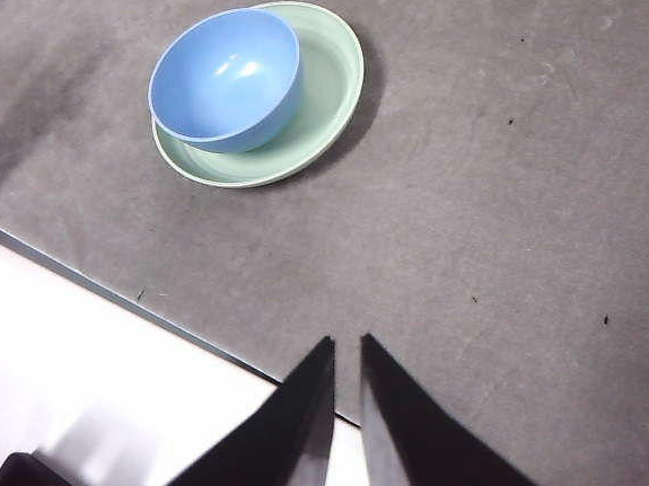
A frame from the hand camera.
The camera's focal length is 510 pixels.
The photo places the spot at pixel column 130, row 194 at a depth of 47.5cm.
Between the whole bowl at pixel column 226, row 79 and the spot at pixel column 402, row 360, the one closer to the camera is the spot at pixel column 402, row 360.
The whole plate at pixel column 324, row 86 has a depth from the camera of 45.5cm.
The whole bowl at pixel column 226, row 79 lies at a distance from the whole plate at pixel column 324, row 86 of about 9.2cm.
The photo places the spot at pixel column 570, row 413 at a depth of 30.7cm.
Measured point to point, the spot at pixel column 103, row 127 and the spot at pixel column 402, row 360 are 37.9cm apart.
